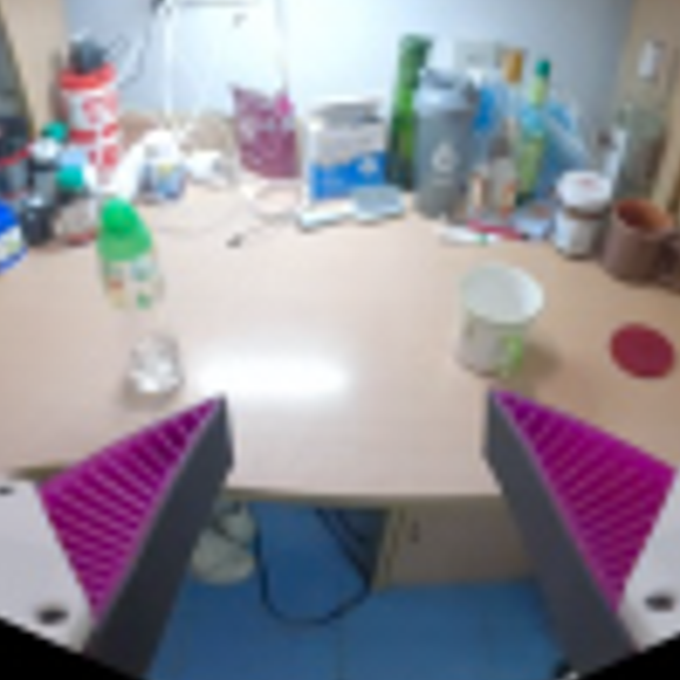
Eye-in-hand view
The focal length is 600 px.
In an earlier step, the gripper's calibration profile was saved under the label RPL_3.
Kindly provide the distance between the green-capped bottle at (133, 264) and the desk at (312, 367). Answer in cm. 24.8
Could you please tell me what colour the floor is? The floor is blue.
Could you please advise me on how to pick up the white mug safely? Grip the mug gently by its sides or handle and keep it upright as you lift it, in case there is anything inside.
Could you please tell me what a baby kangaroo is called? A joey
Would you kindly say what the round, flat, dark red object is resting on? The round, flat, dark red object is resting on the desk.
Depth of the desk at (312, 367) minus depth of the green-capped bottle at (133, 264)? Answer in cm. 16.8
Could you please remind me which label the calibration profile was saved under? RPL_3
